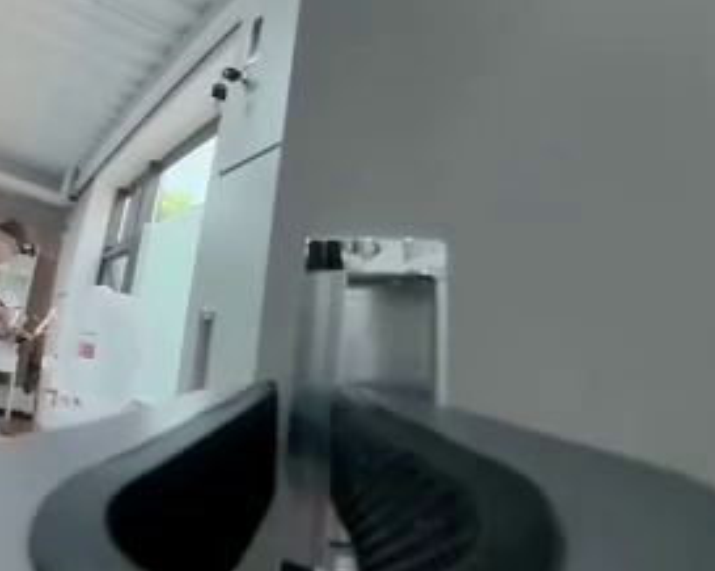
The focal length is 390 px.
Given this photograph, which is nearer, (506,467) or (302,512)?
(506,467)

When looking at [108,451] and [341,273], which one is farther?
[341,273]

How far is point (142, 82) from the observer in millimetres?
2402

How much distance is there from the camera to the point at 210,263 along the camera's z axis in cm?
47.9

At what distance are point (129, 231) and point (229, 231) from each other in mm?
3486

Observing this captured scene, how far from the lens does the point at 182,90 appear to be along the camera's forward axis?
211.4 centimetres

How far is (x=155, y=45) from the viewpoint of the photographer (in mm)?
2041

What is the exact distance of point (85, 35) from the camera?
1.849 meters

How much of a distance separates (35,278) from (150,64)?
295.1 cm

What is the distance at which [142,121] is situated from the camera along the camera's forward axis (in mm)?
2573

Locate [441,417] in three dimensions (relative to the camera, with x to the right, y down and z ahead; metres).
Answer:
(0.021, 0.034, 0.102)

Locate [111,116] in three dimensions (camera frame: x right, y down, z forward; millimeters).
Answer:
(-2120, -1382, 2794)

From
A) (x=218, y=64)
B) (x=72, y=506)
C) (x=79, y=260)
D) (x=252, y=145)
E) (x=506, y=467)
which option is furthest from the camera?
(x=79, y=260)

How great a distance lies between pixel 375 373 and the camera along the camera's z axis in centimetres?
12.6

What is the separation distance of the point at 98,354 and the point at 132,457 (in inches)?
63.64

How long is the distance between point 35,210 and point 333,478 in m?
5.006

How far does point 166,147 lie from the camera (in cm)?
280.8

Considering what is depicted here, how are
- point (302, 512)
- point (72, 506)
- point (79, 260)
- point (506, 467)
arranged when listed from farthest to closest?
1. point (79, 260)
2. point (302, 512)
3. point (506, 467)
4. point (72, 506)

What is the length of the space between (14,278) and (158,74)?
301.8 cm

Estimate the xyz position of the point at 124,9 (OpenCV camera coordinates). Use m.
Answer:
(-1.367, -1.570, 1.705)

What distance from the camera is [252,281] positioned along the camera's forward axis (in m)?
0.412

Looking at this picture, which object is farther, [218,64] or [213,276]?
[218,64]

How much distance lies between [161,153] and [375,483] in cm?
344.2
